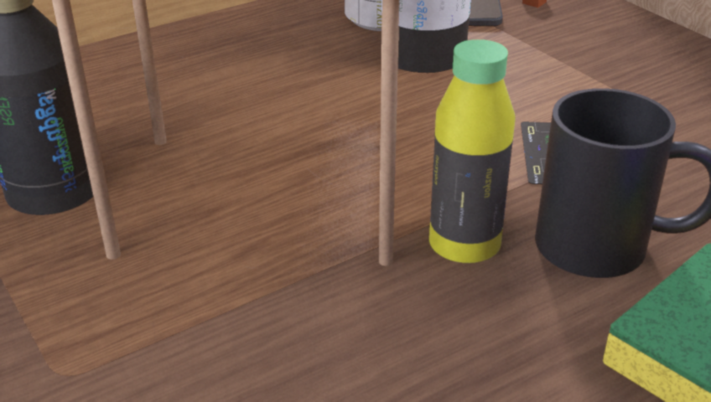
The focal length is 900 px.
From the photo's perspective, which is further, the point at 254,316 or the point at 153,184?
the point at 153,184

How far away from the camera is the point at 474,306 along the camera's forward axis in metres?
0.531

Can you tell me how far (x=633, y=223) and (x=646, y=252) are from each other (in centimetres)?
4.3

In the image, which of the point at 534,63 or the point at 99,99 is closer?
the point at 99,99

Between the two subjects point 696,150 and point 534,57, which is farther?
point 534,57

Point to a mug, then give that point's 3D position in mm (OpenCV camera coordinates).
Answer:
[609,182], at (145, -11, 511)

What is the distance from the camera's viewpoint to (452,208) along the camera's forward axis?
0.544 metres

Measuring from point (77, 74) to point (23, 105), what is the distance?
86 mm

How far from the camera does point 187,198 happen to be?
2.040 ft

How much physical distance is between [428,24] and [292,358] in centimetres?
35.5

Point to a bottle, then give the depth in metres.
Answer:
(472, 155), 0.518 metres

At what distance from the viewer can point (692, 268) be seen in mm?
514

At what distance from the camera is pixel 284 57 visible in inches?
31.43

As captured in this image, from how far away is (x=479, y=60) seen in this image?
0.495 meters

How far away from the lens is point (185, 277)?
1.815ft

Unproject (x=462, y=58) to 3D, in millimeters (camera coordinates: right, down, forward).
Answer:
(59, -79, 498)

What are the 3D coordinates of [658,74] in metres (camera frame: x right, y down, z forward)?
(0.259, -0.108, 0.769)

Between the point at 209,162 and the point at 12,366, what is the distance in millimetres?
219

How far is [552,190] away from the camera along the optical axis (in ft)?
1.775
